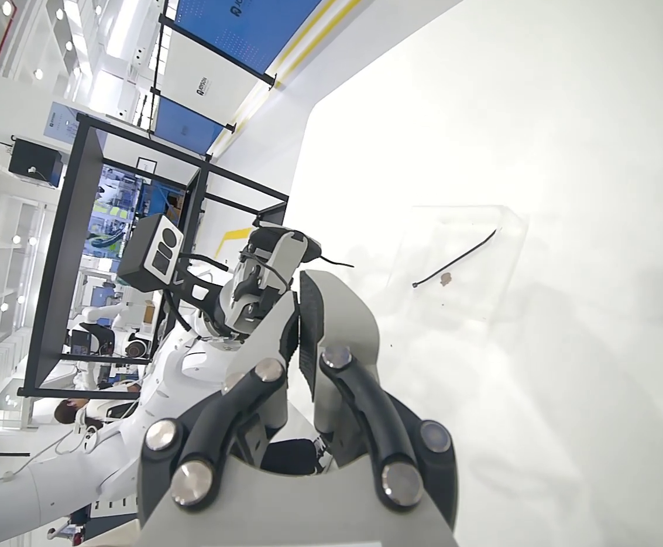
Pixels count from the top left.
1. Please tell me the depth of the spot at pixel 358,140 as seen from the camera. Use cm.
49 cm.
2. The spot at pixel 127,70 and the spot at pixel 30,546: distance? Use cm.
658 cm.
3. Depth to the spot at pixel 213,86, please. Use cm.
324 cm.
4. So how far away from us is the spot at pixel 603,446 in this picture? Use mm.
182 mm.
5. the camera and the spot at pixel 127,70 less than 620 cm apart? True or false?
True.
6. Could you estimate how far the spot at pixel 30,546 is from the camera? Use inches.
103 in.
